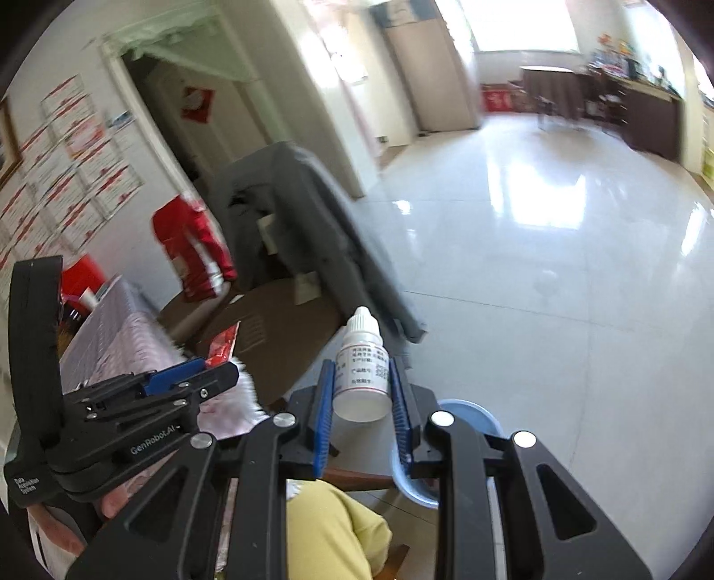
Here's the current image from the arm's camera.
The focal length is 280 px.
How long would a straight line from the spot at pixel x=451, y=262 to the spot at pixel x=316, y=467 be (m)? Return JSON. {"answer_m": 1.253}
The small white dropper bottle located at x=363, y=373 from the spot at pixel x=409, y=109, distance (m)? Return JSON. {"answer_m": 3.333}
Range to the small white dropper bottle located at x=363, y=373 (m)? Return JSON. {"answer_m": 0.105}
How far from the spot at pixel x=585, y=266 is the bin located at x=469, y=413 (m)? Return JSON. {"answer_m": 0.923}
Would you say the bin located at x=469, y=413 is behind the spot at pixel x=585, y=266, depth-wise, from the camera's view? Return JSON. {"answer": false}
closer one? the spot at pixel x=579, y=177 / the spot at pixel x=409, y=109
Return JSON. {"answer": "spot at pixel x=579, y=177"}
